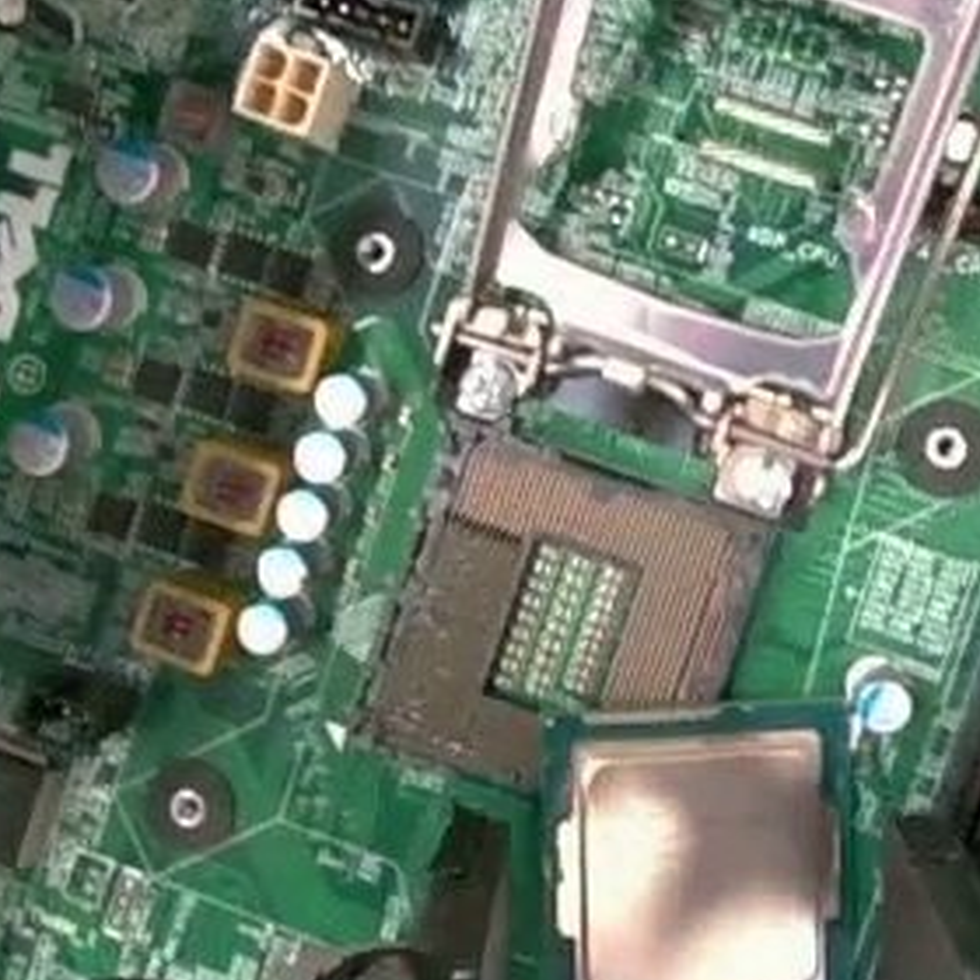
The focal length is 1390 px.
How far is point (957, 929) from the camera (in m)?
0.119
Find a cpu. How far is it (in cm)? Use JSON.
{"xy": [698, 848], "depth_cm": 16.4}
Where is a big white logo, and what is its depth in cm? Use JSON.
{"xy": [29, 246], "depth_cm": 18.1}
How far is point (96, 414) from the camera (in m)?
0.180
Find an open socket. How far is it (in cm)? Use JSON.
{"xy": [568, 621], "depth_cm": 17.3}
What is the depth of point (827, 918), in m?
0.168
